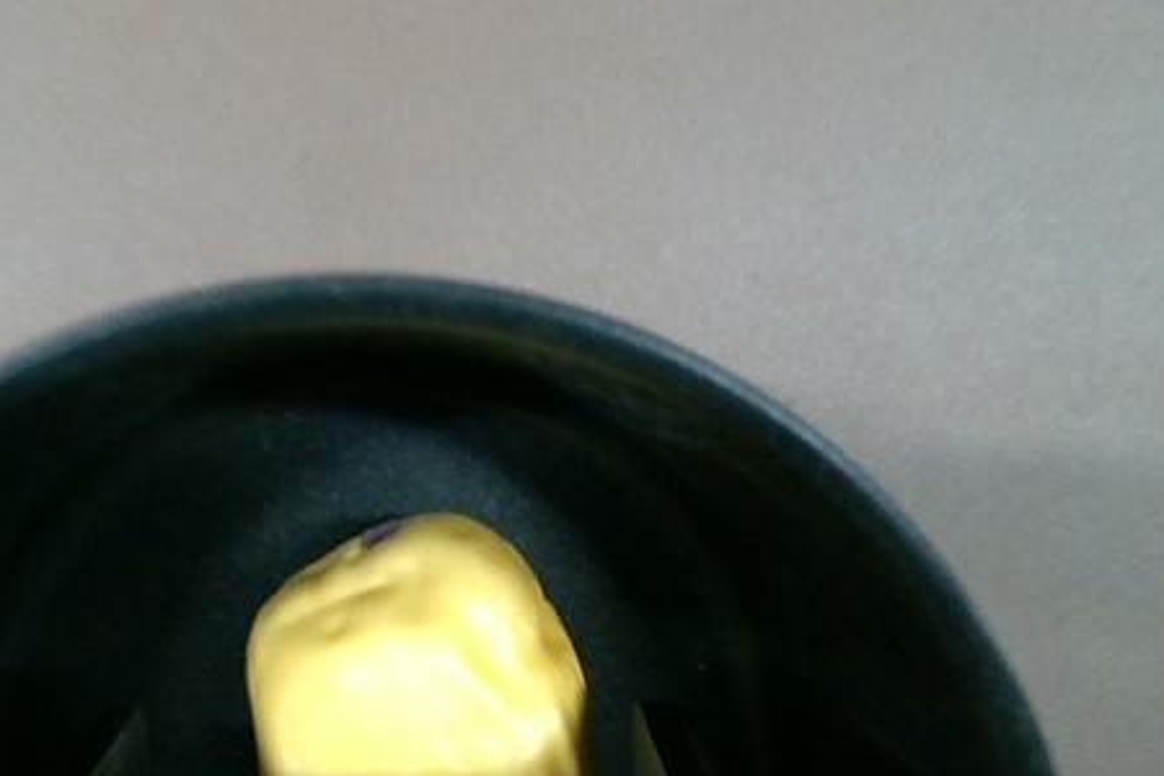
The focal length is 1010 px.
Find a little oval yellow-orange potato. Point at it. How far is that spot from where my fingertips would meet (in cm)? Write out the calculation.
Where the fingertips would meet: pixel (389, 736), depth ≈ 16.4 cm
Little oval yellow-orange potato: pixel (425, 769), depth ≈ 15.0 cm
Forward = object depth - fingertip depth = 15.0 - 16.4 = -1.4 cm
Right of the fingertips ≈ 0.6 cm
Down from the fingertips ≈ 0.0 cm
Total distance = sqrt(forward^2 + right^2 + down^2) = sqrt((-1.4)^2 + 0.6^2 + 0.0^2) = 1.5 cm
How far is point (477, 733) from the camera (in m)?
0.15
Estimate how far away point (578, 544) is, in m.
0.20
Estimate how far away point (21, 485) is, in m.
0.17
